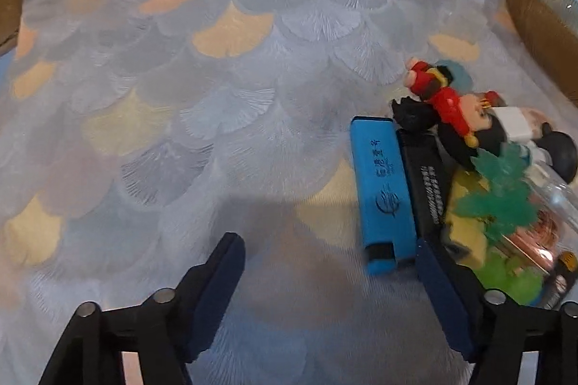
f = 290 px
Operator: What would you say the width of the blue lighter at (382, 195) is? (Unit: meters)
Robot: Roughly 0.026 m.
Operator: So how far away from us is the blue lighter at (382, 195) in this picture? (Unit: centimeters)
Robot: Roughly 13.5 cm.
